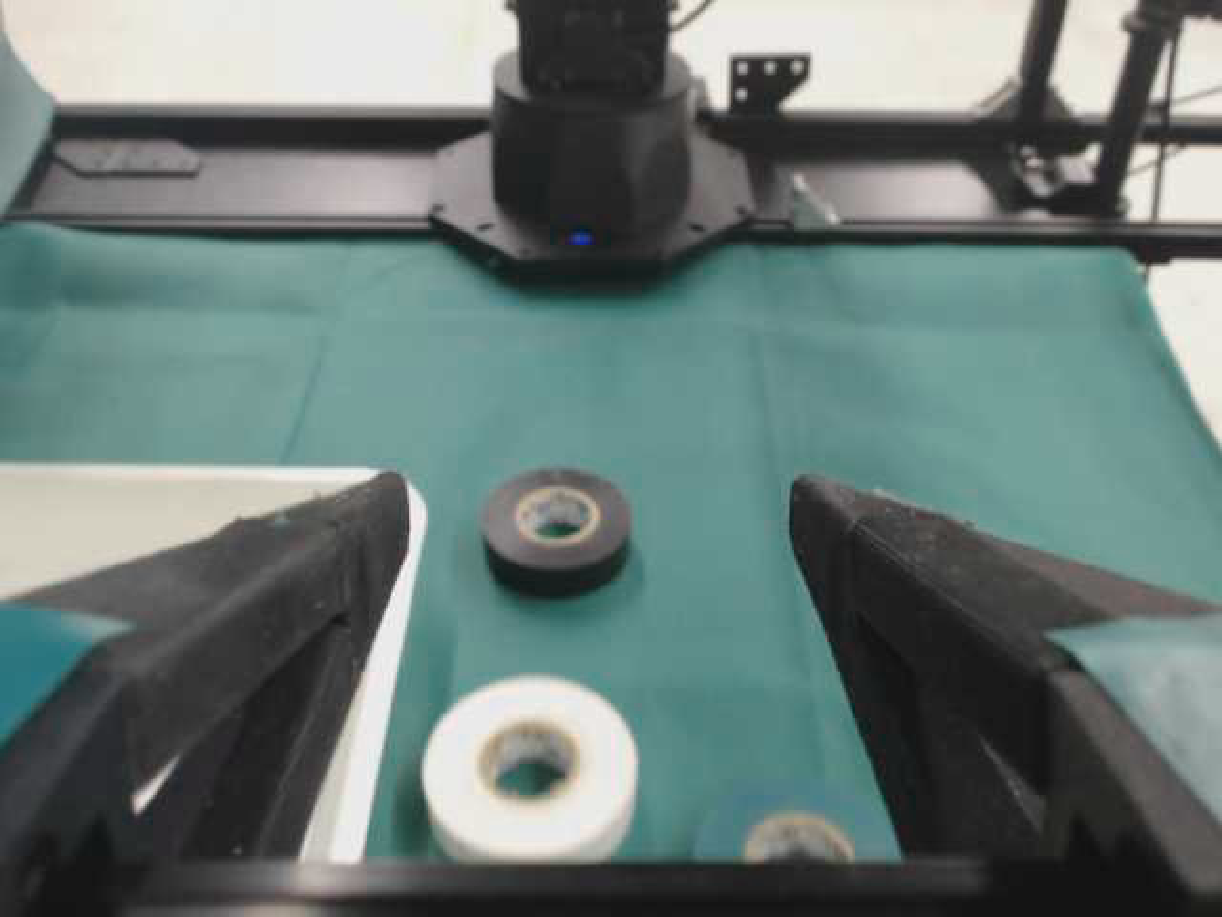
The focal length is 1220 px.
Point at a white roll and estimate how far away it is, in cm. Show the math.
Position in the image: (520, 721)
Edge pixels: (422, 769), (636, 769)
Apparent size = 636 - 422 = 214 px
True size ≈ 7.7 cm
Distance from the camera = focal length × true size / apparent size = 1220 × 7.7 / 214 = 43.9 cm
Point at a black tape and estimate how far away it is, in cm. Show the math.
Position in the image: (558, 526)
Edge pixels: (484, 533), (629, 533)
Apparent size = 629 - 484 = 145 px
True size ≈ 6.4 cm
Distance from the camera = focal length × true size / apparent size = 1220 × 6.4 / 145 = 53.8 cm
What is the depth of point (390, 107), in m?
0.910
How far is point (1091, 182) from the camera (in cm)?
84.0
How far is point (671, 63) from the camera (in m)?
0.754
